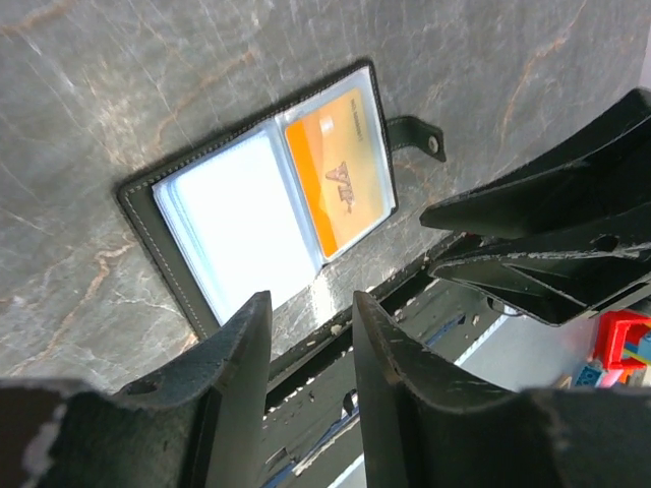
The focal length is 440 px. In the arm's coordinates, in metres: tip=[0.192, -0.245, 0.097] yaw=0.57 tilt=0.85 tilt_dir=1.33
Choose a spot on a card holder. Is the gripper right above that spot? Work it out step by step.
Card holder: at (248, 210)
Spot straight below the gripper: (204, 242)
Offset right in the image ≈ 0.025 m
Offset up in the image ≈ 0.011 m
Image right, in the arm's axes = (cos(yaw), sin(yaw)) = (cos(0.57), sin(0.57)) = (0.842, 0.540)
Image up, in the arm's axes = (-sin(yaw), cos(yaw)) = (-0.540, 0.842)
Move = offset right · image right + offset up · image up = 0.025 · (0.842, 0.540) + 0.011 · (-0.540, 0.842) = (0.015, 0.023) m
Goal = tip + move = (0.192, -0.245) + (0.015, 0.023) = (0.207, -0.222) m
Distance to move = √(0.015² + 0.023²) = 0.027 m
Lined up (within 0.02 m)? 0.027 ≥ 0.02, so no
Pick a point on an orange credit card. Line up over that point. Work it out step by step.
Orange credit card: at (330, 139)
Spot straight below the gripper: (204, 242)
Offset right in the image ≈ 0.077 m
Offset up in the image ≈ 0.043 m
Image right, in the arm's axes = (cos(yaw), sin(yaw)) = (cos(0.57), sin(0.57)) = (0.842, 0.540)
Image up, in the arm's axes = (-sin(yaw), cos(yaw)) = (-0.540, 0.842)
Move = offset right · image right + offset up · image up = 0.077 · (0.842, 0.540) + 0.043 · (-0.540, 0.842) = (0.042, 0.078) m
Goal = tip + move = (0.192, -0.245) + (0.042, 0.078) = (0.234, -0.167) m
Distance to move = √(0.042² + 0.078²) = 0.089 m
Lined up already (within 0.02 m)? 0.089 ≥ 0.02, so no
